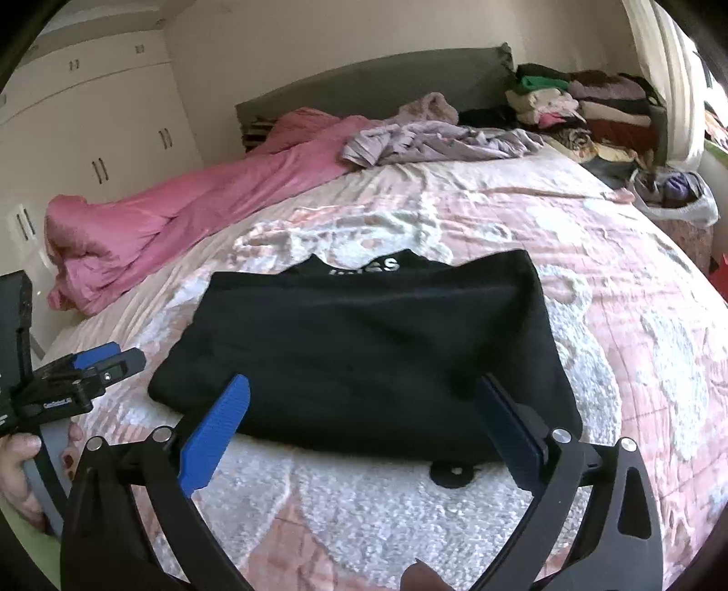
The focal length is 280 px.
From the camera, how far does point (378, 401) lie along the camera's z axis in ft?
0.630

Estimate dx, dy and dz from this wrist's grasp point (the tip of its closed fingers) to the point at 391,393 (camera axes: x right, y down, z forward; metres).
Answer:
(0.020, 0.033, 0.066)

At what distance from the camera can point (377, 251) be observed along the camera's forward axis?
40.6 centimetres

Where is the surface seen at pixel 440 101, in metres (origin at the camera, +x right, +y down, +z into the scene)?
(0.453, -1.134, 1.273)

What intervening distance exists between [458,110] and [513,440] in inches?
75.22

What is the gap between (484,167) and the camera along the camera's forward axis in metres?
0.672

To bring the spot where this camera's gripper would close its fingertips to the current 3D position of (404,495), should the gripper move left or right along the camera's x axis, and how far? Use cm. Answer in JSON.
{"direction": "right", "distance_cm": 2.7}

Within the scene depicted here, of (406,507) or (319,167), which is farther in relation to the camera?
(319,167)

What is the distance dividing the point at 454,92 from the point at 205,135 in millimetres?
2264

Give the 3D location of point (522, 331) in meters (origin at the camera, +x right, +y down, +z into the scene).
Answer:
(0.130, 0.027, 0.199)

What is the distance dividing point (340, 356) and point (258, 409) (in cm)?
8.4

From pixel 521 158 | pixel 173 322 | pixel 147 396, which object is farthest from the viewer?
pixel 521 158

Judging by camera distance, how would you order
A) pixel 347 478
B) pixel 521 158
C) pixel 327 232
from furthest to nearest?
pixel 521 158, pixel 327 232, pixel 347 478

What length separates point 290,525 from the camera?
140 mm

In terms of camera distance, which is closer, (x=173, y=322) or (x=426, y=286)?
(x=426, y=286)

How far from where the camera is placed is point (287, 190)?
2.723 ft

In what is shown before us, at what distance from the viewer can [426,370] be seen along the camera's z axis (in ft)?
0.673

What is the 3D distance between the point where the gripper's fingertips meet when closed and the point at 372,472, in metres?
0.092

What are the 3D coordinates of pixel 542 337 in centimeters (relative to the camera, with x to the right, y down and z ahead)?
(14.3, 3.2, 18.7)

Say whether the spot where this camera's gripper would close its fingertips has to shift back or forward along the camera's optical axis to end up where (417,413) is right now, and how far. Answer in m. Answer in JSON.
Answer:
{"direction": "forward", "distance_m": 0.048}

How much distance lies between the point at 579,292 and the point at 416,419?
0.754 ft

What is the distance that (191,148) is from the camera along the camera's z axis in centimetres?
212.7

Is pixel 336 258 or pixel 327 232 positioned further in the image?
pixel 327 232

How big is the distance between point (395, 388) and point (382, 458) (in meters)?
0.053

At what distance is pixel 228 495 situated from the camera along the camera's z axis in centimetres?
16.1

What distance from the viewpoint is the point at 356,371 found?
0.719ft
